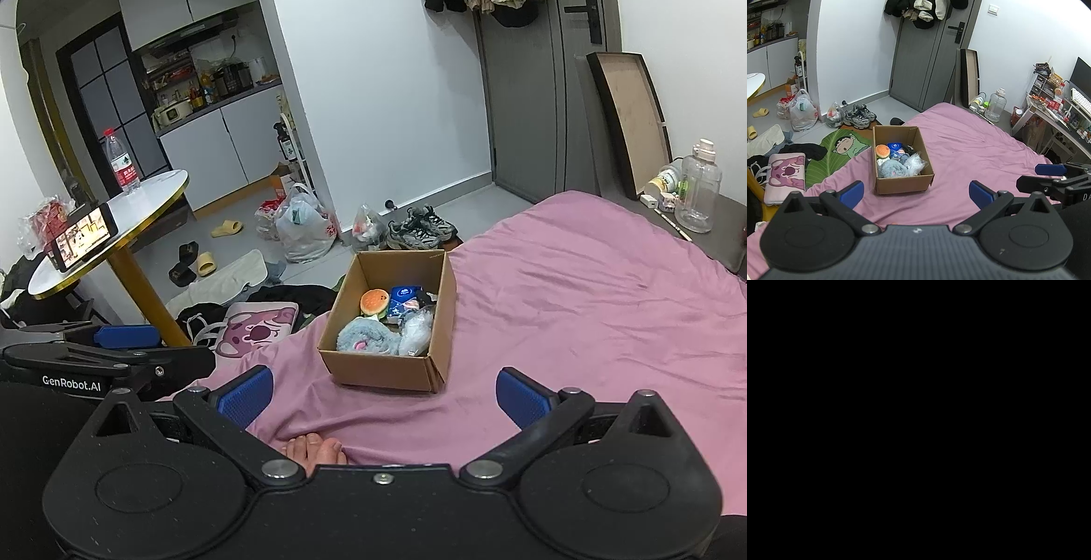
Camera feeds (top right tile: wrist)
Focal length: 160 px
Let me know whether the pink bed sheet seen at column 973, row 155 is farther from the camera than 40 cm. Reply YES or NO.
YES
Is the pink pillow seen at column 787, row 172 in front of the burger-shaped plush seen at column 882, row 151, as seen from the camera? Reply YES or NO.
NO
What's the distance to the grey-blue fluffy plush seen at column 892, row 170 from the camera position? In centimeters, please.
It's roughly 42.2 cm from the lens.
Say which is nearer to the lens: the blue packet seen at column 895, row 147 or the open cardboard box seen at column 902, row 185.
The open cardboard box.
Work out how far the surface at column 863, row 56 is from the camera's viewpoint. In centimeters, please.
It's about 126.8 cm away.
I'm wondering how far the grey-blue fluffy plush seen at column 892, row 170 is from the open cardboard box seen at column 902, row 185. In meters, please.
Estimated: 0.048 m.
